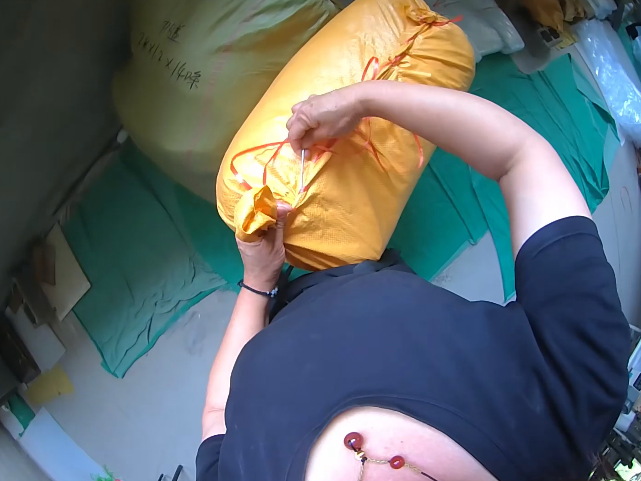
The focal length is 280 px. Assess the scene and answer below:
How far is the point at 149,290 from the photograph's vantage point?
1.278 m

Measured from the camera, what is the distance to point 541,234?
7.19 inches

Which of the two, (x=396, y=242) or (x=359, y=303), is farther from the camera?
(x=396, y=242)

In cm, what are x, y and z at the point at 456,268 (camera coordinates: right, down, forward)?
(73.1, 14.5, 137.7)

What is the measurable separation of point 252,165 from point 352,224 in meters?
0.178

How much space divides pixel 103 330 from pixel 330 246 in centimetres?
164.9

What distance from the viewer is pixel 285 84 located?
1.439 feet

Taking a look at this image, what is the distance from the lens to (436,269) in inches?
54.71

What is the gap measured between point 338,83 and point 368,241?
272mm

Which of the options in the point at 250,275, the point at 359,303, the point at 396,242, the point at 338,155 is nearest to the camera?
the point at 359,303

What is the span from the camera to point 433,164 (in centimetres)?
129.9

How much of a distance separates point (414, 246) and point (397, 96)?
1.168 m

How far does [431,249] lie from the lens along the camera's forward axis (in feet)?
4.492

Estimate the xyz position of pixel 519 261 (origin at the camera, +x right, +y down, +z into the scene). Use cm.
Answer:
(17.5, 1.7, 20.0)

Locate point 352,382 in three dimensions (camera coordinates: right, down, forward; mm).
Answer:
(25, 106, 190)

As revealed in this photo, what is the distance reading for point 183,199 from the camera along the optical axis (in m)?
1.218

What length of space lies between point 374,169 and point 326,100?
0.154 metres

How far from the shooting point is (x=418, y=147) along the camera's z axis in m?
0.453

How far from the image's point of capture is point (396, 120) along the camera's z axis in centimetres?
29.5

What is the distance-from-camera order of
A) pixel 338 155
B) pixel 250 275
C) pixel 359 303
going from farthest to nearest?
pixel 338 155 → pixel 250 275 → pixel 359 303

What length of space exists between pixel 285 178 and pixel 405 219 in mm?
1068

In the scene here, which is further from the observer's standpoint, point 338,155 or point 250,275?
point 338,155

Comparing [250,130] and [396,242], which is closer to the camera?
[250,130]
